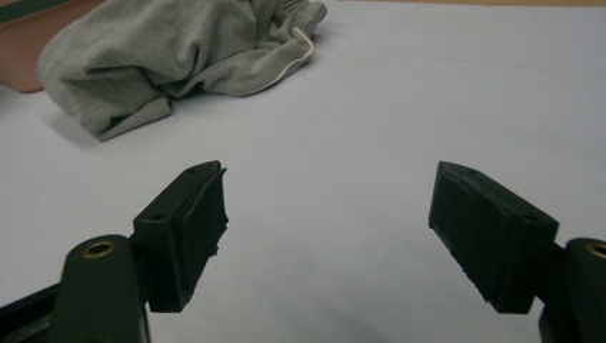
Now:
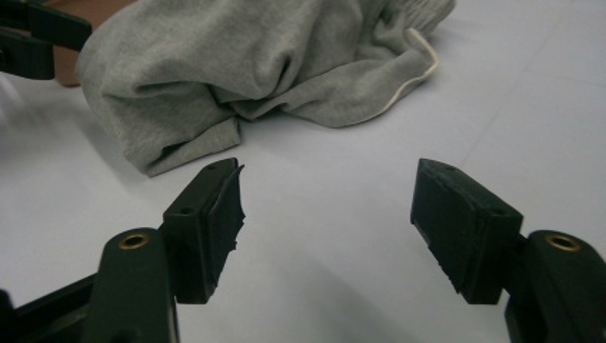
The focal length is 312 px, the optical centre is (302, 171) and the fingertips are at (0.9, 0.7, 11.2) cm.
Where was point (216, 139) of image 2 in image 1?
[151, 110]
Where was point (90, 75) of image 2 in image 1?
[49, 70]
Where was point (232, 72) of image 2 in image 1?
[157, 57]
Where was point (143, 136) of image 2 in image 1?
[94, 108]
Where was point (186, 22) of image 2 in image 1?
[121, 24]
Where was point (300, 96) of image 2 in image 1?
[211, 74]
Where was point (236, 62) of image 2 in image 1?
[159, 50]
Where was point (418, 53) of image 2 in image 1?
[296, 42]
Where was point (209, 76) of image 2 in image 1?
[140, 60]
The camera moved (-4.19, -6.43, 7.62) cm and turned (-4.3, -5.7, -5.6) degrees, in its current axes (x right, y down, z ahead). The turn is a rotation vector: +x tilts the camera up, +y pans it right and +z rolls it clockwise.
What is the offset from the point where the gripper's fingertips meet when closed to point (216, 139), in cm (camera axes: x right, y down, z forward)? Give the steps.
Same point in image 1: (151, 110)
Lens distortion: small
With the camera's turn undone = (151, 110) rotated by (4.3, 5.7, 5.6) degrees = (193, 76)
Shift in y = 76 - 139 = -63 px
Pixels from centre = 76 - 171 = -95 px
Depth = (focal length * move down - pixels from centre * move ahead) / shift = (312 * (-6.43) - (-95) * 7.62) / (-63) = (-2006.16 - (-723.9)) / (-63) = -1282.26 / (-63) = 20.4 cm
Right of the camera = (x - centre x) * depth / focal length = (216 - 302) * 20.4 / 312 = -5.6 cm
Down from the camera = (y - centre y) * depth / focal length = (139 - 171) * 20.4 / 312 = -2.1 cm
From the fingertips = (right, down, depth) - fingertips = (-5.6, -2.1, 20.4) - (0.9, 0.7, 11.2) = (-6.5, -2.8, 9.2) cm
Between the fingers? no
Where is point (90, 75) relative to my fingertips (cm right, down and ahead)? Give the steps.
Same point in image 1: (49, 70)
Lens distortion: small
With the camera's turn undone = (49, 70) rotated by (4.3, 5.7, 5.6) degrees = (102, 30)
Shift in y = 30 - 75 = -45 px
Pixels from centre = 30 - 171 = -141 px
Depth = (focal length * move down - pixels from centre * move ahead) / shift = (312 * (-6.43) - (-141) * 7.62) / (-45) = (-2006.16 - (-1074.42)) / (-45) = -931.74 / (-45) = 20.7 cm
Right of the camera ~ -14.3 cm
Down from the camera ~ -6.4 cm
From the fingertips = (right, down, depth) - fingertips = (-14.3, -6.4, 20.7) - (0.9, 0.7, 11.2) = (-15.2, -7.1, 9.5) cm
Between the fingers? no
